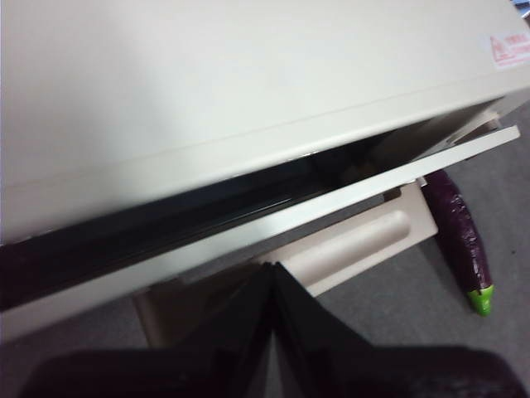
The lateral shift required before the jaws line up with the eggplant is 7 inches right.
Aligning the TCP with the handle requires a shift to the right.
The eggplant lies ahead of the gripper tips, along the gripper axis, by 9 inches.
